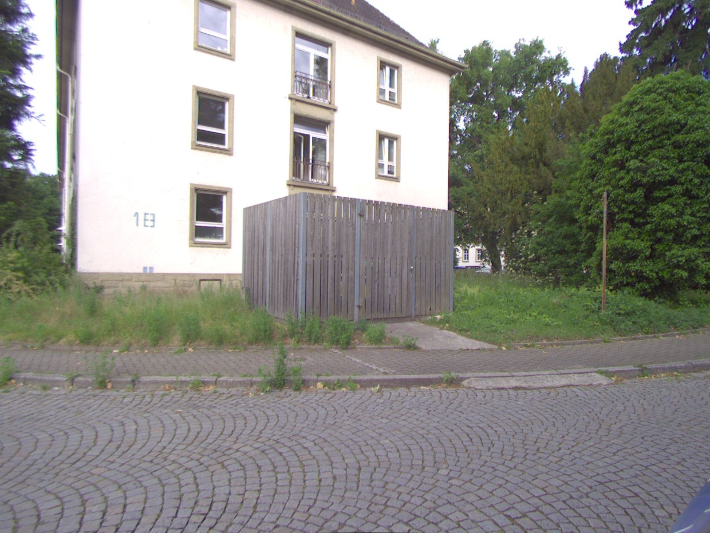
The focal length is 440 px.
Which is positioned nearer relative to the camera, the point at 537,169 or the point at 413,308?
the point at 413,308

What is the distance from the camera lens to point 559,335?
8269 mm

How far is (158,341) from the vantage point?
297 inches

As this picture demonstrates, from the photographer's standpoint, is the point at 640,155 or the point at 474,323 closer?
the point at 474,323

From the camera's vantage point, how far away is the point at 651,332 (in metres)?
9.10

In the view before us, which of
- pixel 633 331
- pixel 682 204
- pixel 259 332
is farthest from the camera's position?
pixel 682 204

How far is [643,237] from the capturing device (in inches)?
472

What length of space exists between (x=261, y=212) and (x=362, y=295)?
3.04 metres

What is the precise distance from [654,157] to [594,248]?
4.28m

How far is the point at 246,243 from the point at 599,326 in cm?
805

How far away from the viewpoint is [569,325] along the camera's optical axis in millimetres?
8685

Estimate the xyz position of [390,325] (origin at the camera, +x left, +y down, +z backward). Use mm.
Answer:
(-736, 1173, -9143)

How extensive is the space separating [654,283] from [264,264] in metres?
10.8

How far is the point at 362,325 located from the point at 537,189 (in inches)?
700

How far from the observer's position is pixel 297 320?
25.6 feet

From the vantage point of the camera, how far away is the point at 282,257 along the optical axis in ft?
29.7

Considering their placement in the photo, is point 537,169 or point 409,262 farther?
point 537,169

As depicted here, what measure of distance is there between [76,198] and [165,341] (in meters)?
10.0

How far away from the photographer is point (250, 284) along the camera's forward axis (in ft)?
35.0

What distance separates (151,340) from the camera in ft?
24.6

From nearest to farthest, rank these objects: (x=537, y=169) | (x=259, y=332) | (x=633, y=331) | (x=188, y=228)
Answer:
(x=259, y=332)
(x=633, y=331)
(x=188, y=228)
(x=537, y=169)

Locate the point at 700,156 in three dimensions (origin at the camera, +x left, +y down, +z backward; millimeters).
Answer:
(-9174, -2824, -11390)

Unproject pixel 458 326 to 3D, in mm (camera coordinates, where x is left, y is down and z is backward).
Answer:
(-2123, 1189, -9012)
